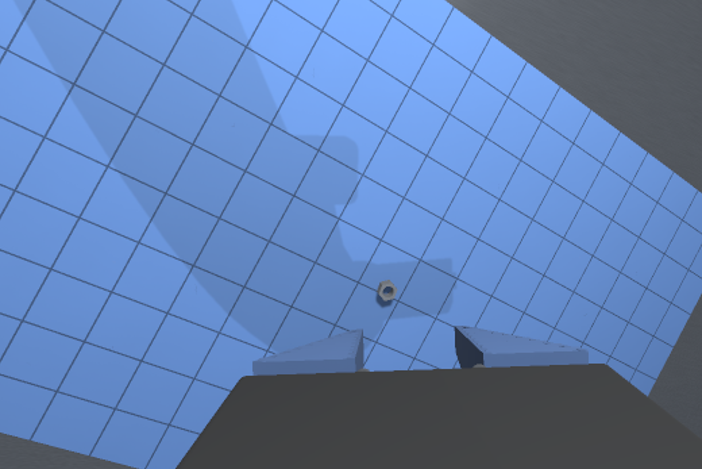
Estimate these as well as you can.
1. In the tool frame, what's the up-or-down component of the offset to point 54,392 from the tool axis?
Down: 67 millimetres
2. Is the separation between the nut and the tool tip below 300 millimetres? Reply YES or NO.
YES
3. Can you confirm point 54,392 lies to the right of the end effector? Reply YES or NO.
NO
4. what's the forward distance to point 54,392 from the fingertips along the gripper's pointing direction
Roughly 69 millimetres
